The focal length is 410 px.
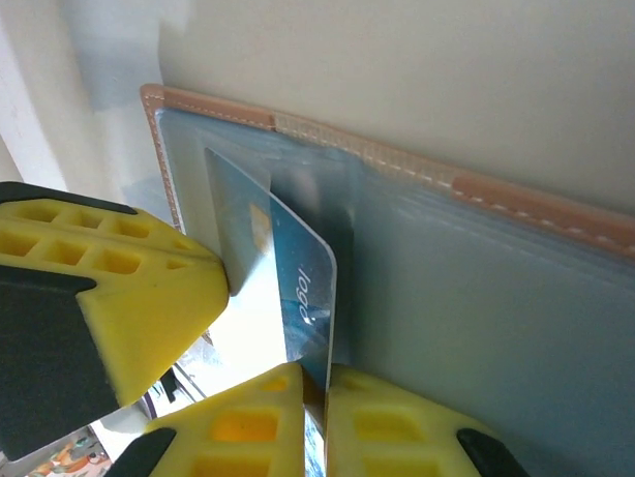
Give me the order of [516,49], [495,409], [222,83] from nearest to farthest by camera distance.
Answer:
[516,49], [495,409], [222,83]

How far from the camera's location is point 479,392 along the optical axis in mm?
71

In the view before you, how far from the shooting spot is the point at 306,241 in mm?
73

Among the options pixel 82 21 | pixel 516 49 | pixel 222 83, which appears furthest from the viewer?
pixel 82 21

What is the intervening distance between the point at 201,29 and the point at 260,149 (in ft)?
0.116

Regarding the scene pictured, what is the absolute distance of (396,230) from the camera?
6.8 centimetres

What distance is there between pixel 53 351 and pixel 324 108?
0.079 m

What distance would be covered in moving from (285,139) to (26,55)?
0.235 m

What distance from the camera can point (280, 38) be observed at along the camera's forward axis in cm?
7.5

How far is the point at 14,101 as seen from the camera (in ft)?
1.059

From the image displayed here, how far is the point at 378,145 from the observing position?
0.068m

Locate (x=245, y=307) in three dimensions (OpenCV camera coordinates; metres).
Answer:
(-0.021, 0.020, 0.116)

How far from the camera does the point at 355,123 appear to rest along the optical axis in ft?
0.232

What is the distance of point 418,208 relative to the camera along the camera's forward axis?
65 mm

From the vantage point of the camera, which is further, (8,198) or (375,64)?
(8,198)

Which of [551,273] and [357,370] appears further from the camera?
[357,370]

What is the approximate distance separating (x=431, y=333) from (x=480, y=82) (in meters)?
0.043

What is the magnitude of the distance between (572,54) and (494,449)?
5.2cm

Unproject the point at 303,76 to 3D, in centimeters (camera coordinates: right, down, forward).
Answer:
(-0.3, -3.0, 7.5)

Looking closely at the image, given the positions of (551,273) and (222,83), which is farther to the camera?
(222,83)

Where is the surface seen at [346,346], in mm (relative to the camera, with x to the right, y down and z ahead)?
(7, 24, 91)

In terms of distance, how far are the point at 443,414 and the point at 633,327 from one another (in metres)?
0.032

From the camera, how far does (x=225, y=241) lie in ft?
0.352
